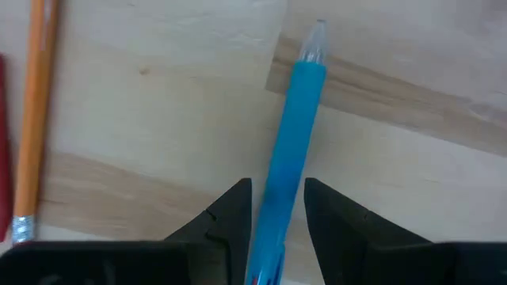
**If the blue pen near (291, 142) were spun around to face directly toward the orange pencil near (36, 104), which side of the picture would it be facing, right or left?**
left

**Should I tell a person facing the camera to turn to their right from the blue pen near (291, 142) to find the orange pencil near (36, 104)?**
yes

